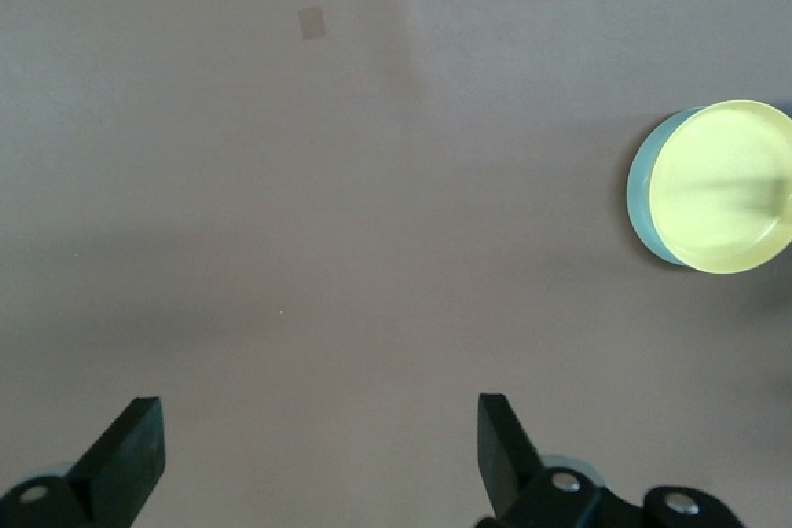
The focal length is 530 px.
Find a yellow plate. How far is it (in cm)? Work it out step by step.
Location: (719, 191)
Edges: (720, 103), (720, 272)
Apparent size = 272 - 103 = 169 px
Real size ≈ 18.6 cm
Distance from the camera = focal length × real size / apparent size = 530 × 18.6 / 169 = 58.3 cm
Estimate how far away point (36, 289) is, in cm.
55.8
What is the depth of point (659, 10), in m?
0.562
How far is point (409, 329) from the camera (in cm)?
59.4
